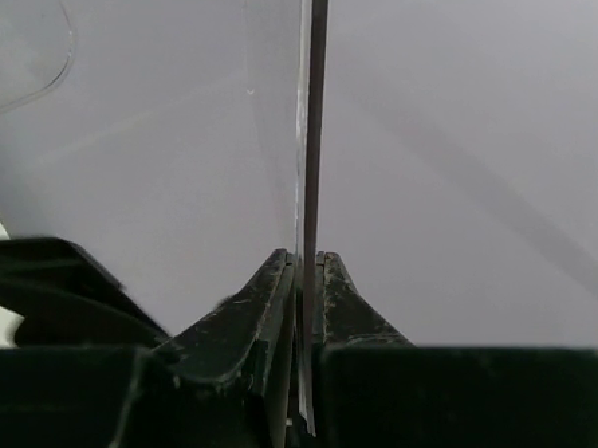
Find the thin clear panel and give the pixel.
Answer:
(311, 103)

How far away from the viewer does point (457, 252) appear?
0.803 m

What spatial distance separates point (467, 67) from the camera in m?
0.744

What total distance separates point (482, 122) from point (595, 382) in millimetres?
788

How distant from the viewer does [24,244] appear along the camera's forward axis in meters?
0.286

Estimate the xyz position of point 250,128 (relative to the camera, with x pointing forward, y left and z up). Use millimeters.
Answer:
(761, 70, 139)

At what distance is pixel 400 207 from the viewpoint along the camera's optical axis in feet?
2.576

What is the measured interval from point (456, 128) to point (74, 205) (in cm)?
57.1

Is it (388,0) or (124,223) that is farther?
(124,223)

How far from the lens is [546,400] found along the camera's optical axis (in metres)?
0.032

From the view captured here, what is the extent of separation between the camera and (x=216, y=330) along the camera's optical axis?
3.51 inches

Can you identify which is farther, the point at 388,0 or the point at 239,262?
the point at 239,262

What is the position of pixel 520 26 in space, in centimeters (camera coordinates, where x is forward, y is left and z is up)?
(73.3, -32.2, 28.7)

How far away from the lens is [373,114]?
29.74 inches

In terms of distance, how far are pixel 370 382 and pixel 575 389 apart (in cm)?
1.3

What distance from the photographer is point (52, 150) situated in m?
0.761

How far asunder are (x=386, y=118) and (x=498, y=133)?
17.0 cm

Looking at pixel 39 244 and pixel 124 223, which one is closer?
pixel 39 244
